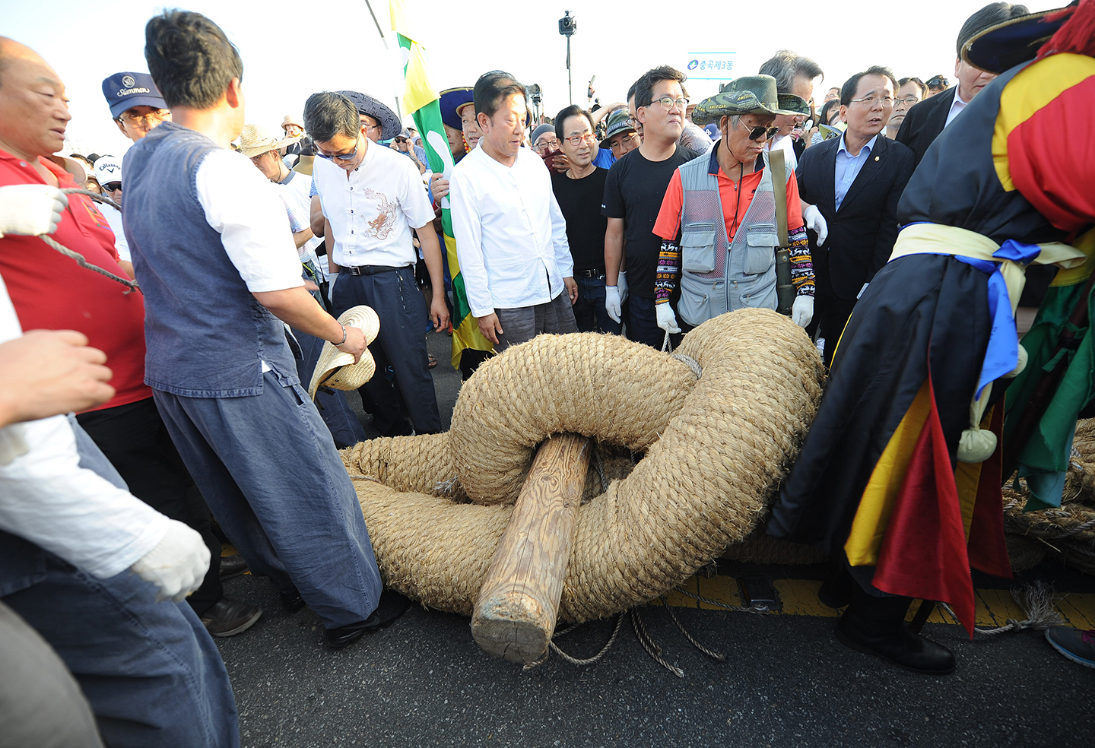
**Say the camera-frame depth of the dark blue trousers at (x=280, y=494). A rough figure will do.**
Estimated at 72 in.

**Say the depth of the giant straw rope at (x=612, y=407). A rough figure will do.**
Estimated at 76 in.

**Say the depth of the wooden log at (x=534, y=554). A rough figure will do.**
Estimated at 63 in.

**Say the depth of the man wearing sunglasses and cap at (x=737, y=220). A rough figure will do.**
Estimated at 104 in.

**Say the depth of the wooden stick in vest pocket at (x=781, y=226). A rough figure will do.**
Estimated at 102 in.

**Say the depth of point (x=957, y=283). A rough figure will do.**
Estimated at 60 in.

